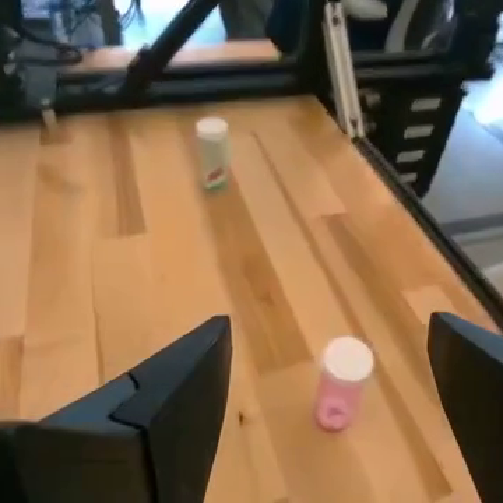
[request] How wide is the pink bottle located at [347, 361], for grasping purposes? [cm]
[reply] That'd be about 2.1 cm.
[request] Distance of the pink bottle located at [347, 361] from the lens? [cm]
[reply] It's roughly 23.3 cm from the lens.
